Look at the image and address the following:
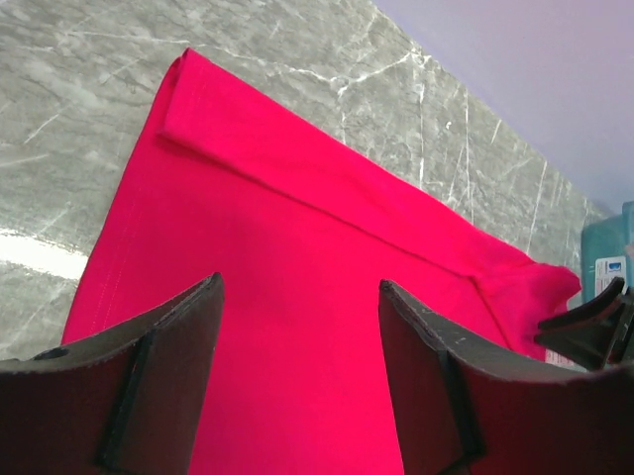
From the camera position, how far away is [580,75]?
539 millimetres

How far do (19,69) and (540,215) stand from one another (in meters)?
0.715

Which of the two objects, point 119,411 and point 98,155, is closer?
point 119,411

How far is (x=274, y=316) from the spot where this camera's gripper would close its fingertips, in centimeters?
20.1

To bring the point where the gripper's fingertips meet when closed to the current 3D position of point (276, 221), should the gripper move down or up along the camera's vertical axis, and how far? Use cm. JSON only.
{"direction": "up", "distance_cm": 3.5}

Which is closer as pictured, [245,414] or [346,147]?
[245,414]

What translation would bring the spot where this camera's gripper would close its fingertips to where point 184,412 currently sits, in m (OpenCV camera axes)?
(-0.031, 0.031, -0.041)

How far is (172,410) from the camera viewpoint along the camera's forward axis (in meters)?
0.099

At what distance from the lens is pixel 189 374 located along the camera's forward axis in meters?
0.111

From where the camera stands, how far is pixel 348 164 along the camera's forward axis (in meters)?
0.413

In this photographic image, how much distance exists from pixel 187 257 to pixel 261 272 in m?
0.065

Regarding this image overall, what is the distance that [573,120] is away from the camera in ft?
2.020

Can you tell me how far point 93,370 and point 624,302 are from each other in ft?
1.769

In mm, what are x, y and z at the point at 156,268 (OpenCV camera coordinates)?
(-120, 22, 292)

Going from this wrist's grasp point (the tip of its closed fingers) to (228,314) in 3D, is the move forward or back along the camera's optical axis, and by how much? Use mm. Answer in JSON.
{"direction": "forward", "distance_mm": 169}

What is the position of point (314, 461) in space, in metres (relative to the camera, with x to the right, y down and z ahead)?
(-0.001, 0.197, 0.341)

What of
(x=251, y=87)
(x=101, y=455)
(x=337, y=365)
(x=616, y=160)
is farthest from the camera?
(x=616, y=160)

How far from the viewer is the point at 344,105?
17.12 inches

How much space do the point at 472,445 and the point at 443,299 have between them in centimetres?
43.1

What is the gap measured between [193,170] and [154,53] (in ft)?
0.341

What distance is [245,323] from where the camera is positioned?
12.79 inches

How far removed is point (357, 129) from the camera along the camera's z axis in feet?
1.447

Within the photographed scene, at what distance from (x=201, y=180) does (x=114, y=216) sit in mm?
73

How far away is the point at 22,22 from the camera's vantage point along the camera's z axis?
10.63 inches

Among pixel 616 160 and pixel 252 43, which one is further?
pixel 616 160

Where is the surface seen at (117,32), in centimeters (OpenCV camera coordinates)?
(-15.8, -16.6, 30.6)

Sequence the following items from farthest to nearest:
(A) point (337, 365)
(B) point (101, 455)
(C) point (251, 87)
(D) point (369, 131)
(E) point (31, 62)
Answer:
(D) point (369, 131) → (A) point (337, 365) → (C) point (251, 87) → (E) point (31, 62) → (B) point (101, 455)
